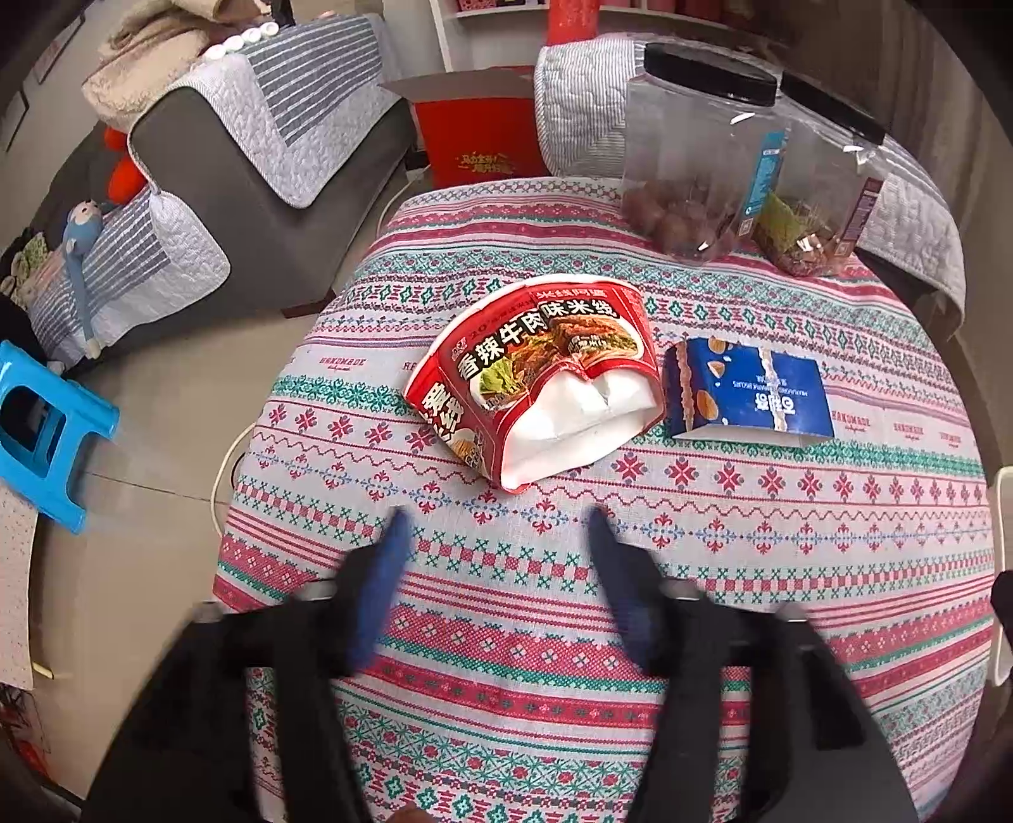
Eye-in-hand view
Can you estimate how far the crushed red instant noodle cup @ [539, 378] is from the blue box @ [726, 390], in centimetres? No need to be exact.
Answer: They're about 11 cm apart.
How wide should I open the fingers to get around the crushed red instant noodle cup @ [539, 378], in centimetres? No need to be exact.
Answer: It measures about 12 cm.
